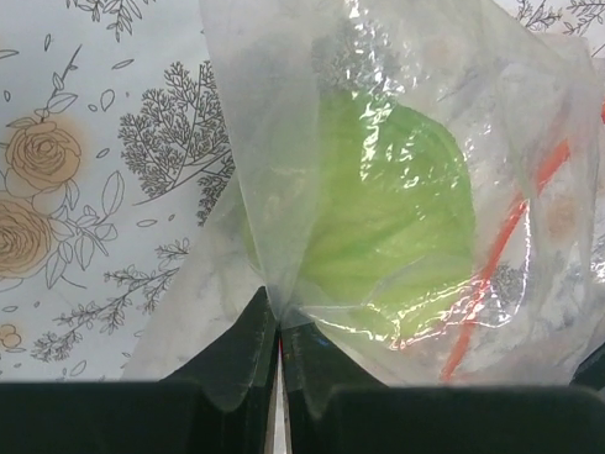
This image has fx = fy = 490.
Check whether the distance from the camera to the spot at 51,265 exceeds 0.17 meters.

Yes

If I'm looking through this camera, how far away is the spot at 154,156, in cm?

20.6 centimeters

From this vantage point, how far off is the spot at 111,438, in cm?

3.0 centimeters

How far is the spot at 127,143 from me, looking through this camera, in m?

0.199 meters

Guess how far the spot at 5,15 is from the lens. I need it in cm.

16.4 centimeters

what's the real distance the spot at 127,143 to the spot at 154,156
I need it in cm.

1.2 centimeters

